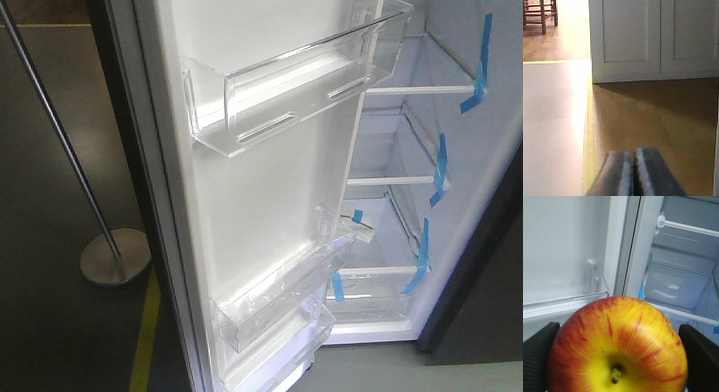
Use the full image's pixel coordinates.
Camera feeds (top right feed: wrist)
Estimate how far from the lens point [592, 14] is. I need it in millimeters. Approximately 2881 mm.
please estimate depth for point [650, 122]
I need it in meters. Approximately 2.442 m.
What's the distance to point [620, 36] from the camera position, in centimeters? Approximately 293.3 cm.
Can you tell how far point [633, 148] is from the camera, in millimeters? Approximately 2191 mm.
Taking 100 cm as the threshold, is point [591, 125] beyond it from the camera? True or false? True.
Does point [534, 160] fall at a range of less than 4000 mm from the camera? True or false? True.
